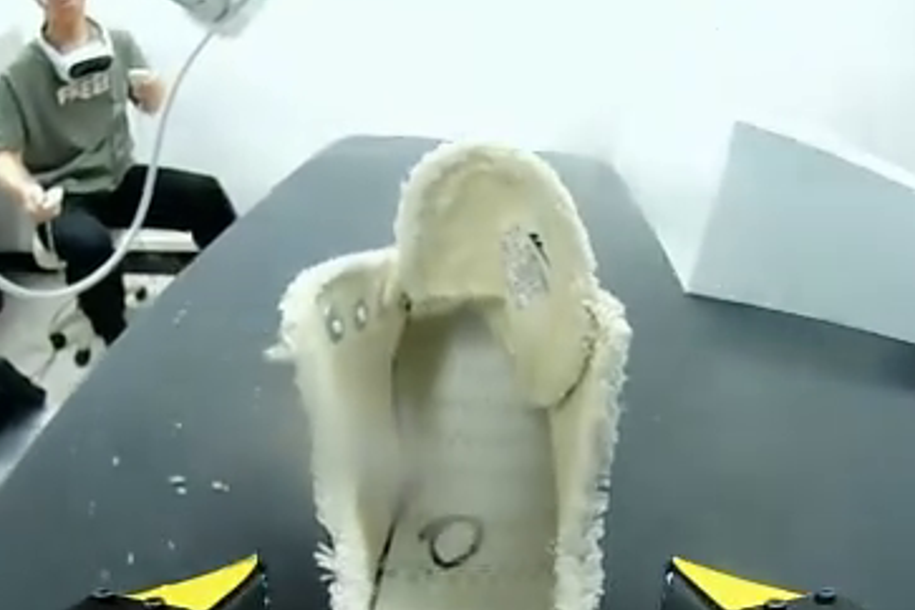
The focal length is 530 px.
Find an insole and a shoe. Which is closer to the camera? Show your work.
Insole: pixel (465, 575), depth ≈ 17.8 cm
Shoe: pixel (432, 500), depth ≈ 20.3 cm
Compare the depths: 17.8 < 20.3
Closer to the camera: insole
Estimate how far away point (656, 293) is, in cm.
38.2
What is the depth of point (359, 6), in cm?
120.2
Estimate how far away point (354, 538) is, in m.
0.14
